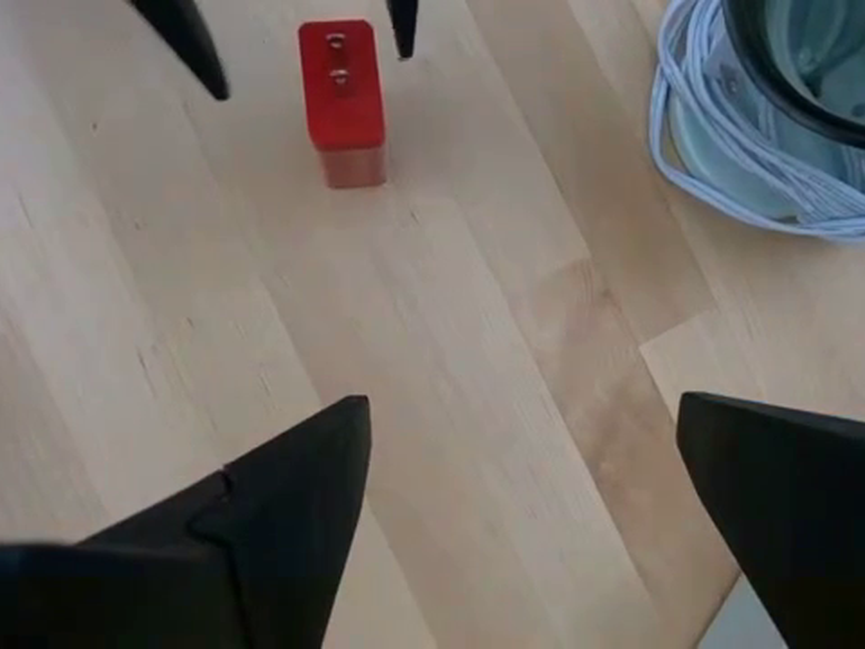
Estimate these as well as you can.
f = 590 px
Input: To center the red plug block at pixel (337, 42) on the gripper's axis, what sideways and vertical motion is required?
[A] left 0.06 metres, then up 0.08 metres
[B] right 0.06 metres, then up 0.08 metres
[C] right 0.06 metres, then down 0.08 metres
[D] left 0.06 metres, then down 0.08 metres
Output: A
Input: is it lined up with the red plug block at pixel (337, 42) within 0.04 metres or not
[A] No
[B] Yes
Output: A
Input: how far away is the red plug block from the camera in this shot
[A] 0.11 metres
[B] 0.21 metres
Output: B
